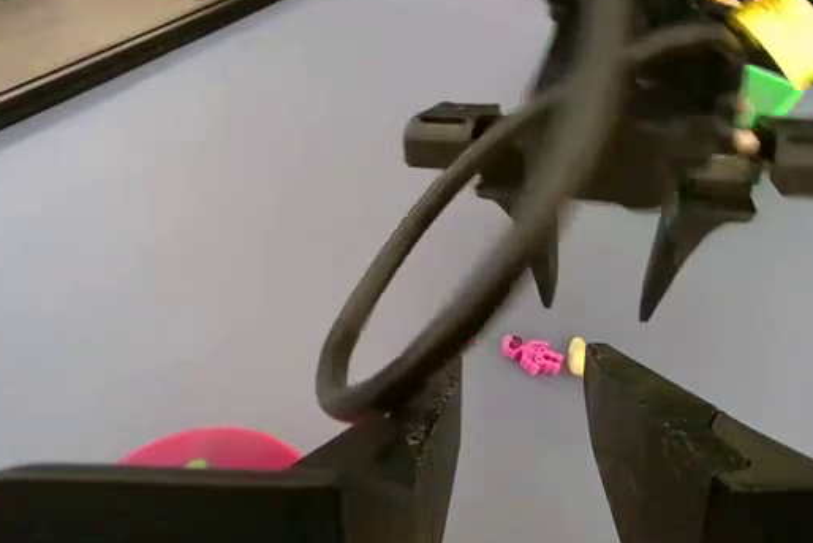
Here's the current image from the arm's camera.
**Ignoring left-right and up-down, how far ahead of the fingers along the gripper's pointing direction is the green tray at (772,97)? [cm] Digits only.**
32.8

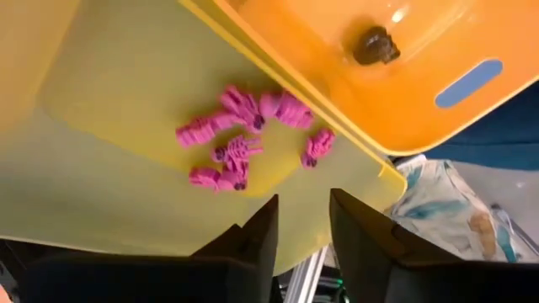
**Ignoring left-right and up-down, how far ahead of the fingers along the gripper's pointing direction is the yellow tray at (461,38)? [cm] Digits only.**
6.7

